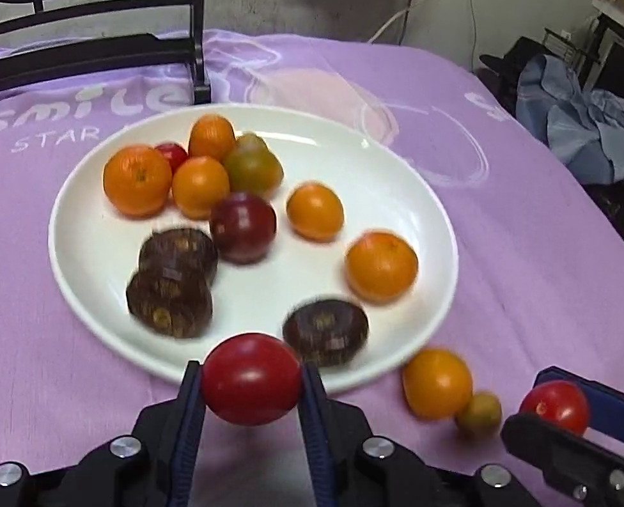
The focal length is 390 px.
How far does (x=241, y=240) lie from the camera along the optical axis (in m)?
0.21

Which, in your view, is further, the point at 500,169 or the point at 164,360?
the point at 500,169

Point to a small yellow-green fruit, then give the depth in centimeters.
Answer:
(479,415), 18.3 centimeters

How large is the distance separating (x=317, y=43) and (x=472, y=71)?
97.1 centimetres

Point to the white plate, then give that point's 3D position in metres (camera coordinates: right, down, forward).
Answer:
[83,297], at (-0.110, 0.021, 0.167)

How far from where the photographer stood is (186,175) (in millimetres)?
231

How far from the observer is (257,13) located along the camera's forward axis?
35.89 inches

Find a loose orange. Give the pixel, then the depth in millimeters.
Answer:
(437, 383), 181 millimeters

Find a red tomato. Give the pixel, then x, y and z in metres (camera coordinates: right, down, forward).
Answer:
(252, 380), at (-0.016, 0.035, 0.103)

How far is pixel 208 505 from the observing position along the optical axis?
5.67 inches

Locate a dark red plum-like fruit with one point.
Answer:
(242, 227)

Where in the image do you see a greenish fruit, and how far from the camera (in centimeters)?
[252, 169], 25.5 centimeters

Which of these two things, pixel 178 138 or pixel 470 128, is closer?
pixel 178 138

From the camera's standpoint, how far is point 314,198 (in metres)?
0.24

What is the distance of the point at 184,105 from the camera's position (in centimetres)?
35.6

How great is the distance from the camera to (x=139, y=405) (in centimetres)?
16.7

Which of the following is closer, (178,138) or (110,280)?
(110,280)

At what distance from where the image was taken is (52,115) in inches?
12.18

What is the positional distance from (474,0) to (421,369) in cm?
130.0

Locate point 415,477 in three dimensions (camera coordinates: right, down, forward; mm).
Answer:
(22, 43, 67)

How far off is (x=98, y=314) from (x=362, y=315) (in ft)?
0.42

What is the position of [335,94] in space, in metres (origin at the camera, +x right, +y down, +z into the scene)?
(0.029, -0.171, 0.402)

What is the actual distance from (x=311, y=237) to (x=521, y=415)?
175 millimetres
